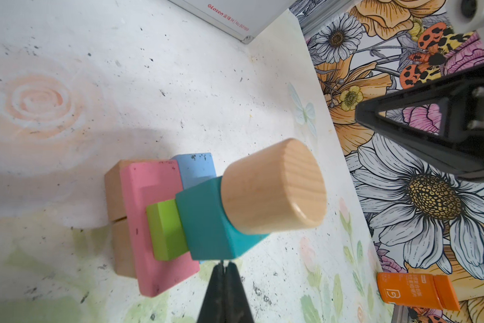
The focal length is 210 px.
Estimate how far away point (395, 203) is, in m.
0.54
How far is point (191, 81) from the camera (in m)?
0.22
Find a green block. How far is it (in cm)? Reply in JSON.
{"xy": [166, 230], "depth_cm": 9.6}
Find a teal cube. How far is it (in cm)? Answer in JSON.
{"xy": [209, 223], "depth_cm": 8.7}
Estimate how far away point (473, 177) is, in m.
0.16
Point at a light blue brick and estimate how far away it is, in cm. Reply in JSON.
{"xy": [196, 169], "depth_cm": 13.4}
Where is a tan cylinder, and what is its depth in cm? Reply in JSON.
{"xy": [274, 187], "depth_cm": 6.5}
